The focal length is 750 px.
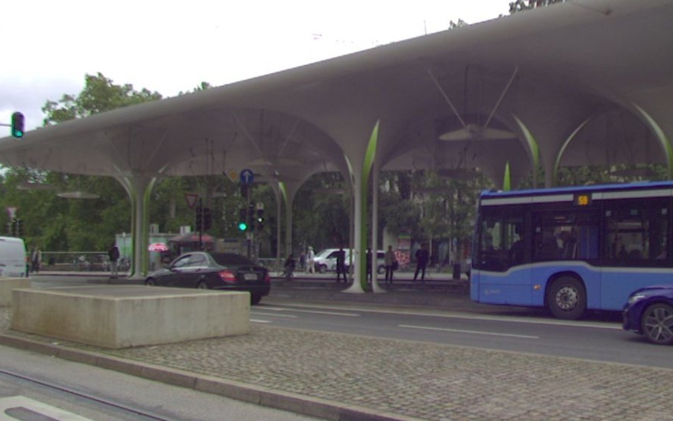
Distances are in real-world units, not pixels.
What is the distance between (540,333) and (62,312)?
759 centimetres

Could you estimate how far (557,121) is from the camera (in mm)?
24000

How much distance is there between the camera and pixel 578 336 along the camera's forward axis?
39.3ft

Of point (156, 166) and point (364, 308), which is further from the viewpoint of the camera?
point (156, 166)

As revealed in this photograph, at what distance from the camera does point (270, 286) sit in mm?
19413

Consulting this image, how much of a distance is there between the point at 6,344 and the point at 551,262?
1038 cm

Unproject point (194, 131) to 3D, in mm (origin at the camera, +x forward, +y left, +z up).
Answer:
(36154, 6490, 3592)

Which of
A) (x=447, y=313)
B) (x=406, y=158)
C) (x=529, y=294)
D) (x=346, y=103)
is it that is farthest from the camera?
(x=406, y=158)

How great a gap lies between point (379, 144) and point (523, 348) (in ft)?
53.8

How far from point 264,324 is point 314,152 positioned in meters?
29.4

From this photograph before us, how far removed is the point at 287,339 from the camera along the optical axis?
10.5m

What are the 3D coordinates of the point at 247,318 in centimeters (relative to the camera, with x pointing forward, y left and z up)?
(1128, 128, -155)

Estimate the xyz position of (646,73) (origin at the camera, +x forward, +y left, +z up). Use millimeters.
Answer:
(18368, -7973, 3436)

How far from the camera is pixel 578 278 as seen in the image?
1544cm

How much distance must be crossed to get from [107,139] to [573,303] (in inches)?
955

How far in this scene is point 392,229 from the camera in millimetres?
69133

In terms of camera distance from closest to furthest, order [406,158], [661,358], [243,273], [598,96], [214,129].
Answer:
[661,358] < [243,273] < [598,96] < [214,129] < [406,158]

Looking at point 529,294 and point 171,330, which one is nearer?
point 171,330

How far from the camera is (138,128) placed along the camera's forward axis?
3440 centimetres

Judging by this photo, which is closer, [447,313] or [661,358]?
[661,358]

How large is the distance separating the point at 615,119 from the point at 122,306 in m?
29.9

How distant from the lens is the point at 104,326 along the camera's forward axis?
1033 cm

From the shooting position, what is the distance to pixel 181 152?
37900mm
